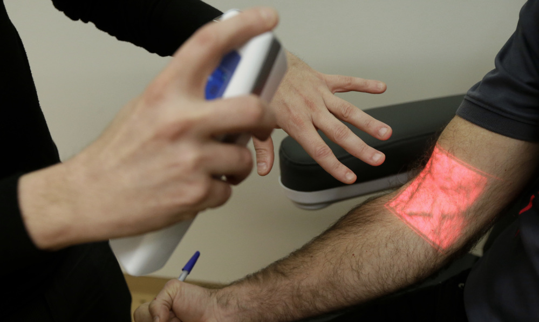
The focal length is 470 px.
Question: 180 mm: is the black leather cushion near (x=395, y=148) wider than that?
a. Yes
b. No
Answer: b.

Question: the black leather cushion near (x=395, y=148) or the handheld vein illumination device near (x=222, y=83) nearer to camera
a. the handheld vein illumination device
b. the black leather cushion
Answer: a.

Question: Figure out the length of the handheld vein illumination device near (x=222, y=83).
a. 352 mm
b. 663 mm
c. 187 mm
d. 1248 mm
Answer: c.

